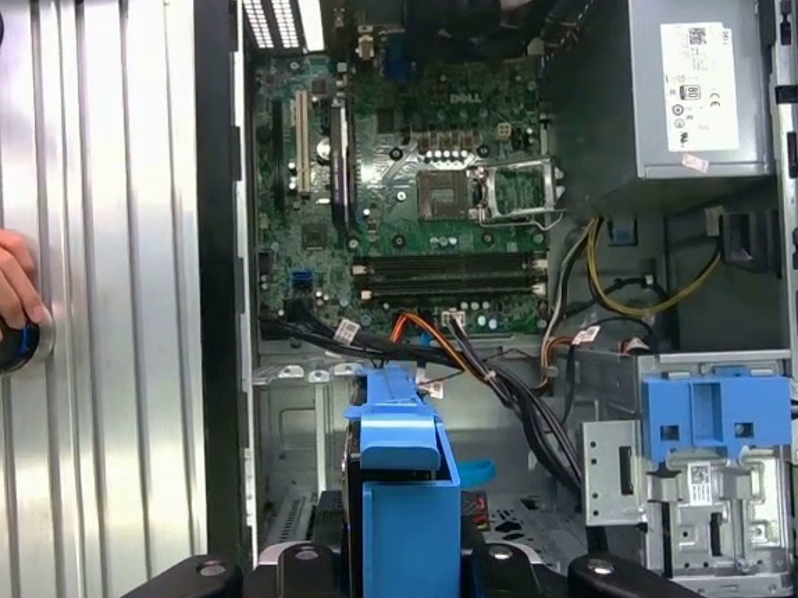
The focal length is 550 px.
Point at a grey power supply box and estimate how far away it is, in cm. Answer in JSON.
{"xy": [656, 91], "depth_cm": 32.7}
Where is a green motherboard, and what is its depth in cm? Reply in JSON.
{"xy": [381, 228], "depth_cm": 46.5}
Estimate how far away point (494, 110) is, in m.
0.469
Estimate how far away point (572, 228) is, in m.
0.473
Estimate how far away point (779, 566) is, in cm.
31.7
